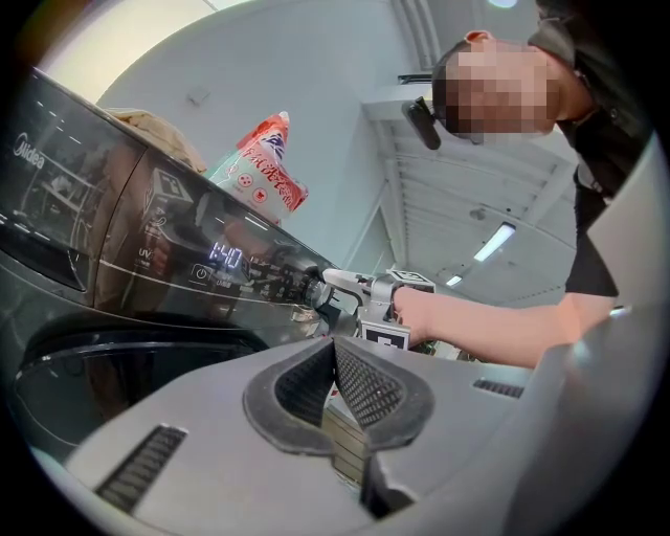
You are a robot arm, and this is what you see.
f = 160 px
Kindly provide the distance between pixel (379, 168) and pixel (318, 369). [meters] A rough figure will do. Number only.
2.22
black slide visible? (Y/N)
N
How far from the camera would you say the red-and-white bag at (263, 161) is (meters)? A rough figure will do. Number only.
0.22
